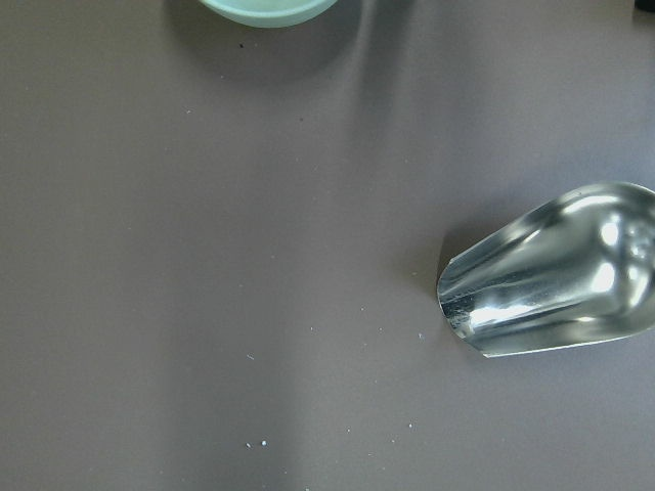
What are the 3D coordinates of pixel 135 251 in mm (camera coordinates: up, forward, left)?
(-5, 329, 134)

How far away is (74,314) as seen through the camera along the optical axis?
32.9 cm

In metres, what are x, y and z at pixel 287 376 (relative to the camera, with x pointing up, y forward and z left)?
(-0.093, 0.330, 0.029)

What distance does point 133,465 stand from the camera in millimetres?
331

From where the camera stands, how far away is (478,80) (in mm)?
326

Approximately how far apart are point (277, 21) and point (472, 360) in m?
0.255

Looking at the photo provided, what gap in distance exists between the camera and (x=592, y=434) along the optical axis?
0.330 m

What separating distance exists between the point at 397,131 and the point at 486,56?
8.0 centimetres

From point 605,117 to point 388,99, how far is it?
0.493 feet

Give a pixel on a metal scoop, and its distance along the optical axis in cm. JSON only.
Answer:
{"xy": [553, 270], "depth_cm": 30.6}

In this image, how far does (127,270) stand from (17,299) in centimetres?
8.0

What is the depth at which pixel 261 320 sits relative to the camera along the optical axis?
0.329 meters

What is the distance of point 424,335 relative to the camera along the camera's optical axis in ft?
1.080

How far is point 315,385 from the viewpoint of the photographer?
12.99 inches

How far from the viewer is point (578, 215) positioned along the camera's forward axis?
302 mm
